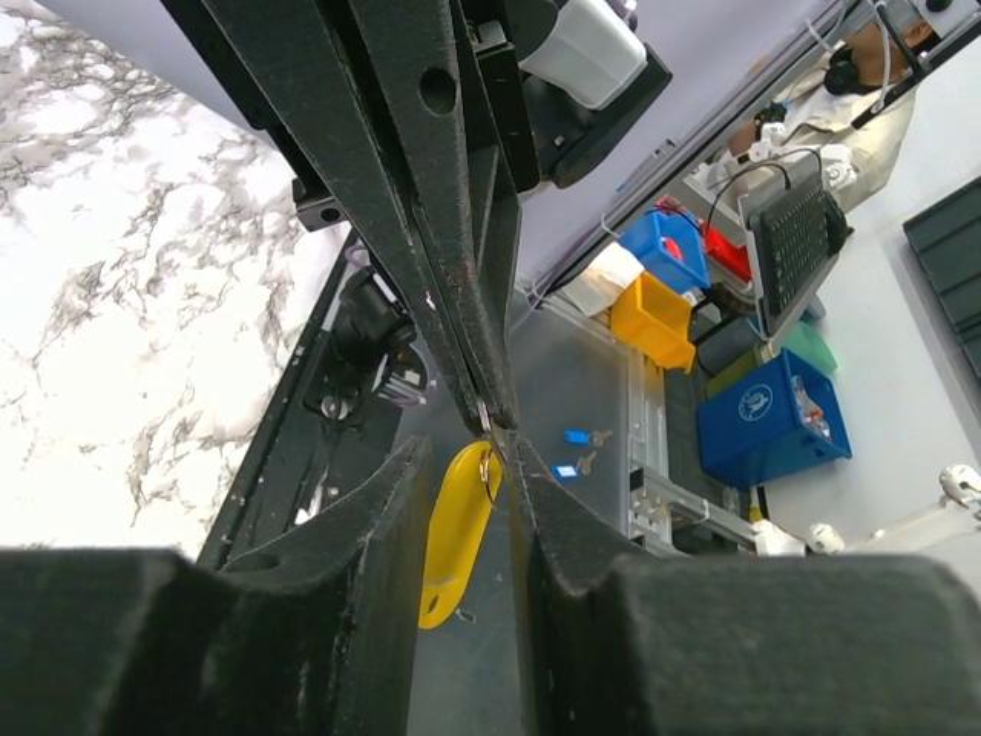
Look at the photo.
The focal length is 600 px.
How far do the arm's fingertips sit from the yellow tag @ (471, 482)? 0.8cm
